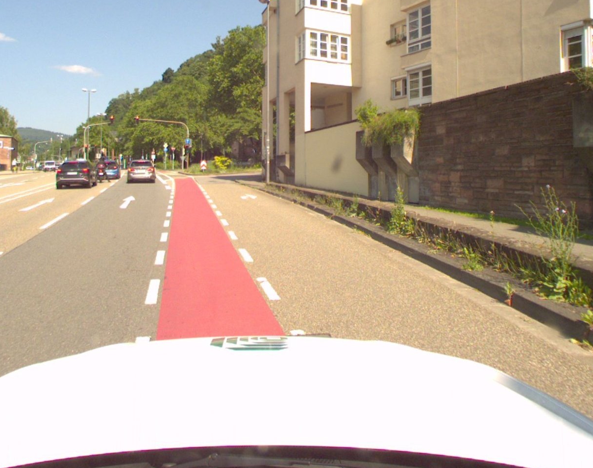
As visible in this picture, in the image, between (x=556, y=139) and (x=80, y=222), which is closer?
(x=556, y=139)

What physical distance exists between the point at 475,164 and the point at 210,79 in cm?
5560

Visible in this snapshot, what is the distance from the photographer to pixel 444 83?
19811 millimetres

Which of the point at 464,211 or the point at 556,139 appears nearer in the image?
the point at 556,139

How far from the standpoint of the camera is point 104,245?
852cm

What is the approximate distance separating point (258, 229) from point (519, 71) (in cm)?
1230

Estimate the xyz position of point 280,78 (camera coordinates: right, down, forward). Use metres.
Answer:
(-1.07, -9.28, 27.86)

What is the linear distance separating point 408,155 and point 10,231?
1104 centimetres

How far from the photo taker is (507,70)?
17.5 meters

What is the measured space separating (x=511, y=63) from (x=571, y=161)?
905 cm

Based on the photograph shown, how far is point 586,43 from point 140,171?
78.7 ft

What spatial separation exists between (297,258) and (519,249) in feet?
9.90

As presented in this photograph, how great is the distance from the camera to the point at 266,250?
822 centimetres

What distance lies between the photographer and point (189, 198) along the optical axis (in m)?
18.4

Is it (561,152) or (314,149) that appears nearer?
(561,152)

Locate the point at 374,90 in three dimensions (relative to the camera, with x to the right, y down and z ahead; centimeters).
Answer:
(401, -748, 2484)

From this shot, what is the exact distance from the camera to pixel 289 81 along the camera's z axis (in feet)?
85.7

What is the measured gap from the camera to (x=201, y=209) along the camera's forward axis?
14.7 m

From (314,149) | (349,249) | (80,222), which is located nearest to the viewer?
(349,249)

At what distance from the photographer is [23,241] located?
8926 millimetres

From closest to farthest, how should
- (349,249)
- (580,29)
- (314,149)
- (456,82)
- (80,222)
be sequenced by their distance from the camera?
(349,249)
(80,222)
(580,29)
(456,82)
(314,149)

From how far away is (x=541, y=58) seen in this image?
645 inches

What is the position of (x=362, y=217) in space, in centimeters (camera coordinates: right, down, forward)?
(147, -41, 1146)
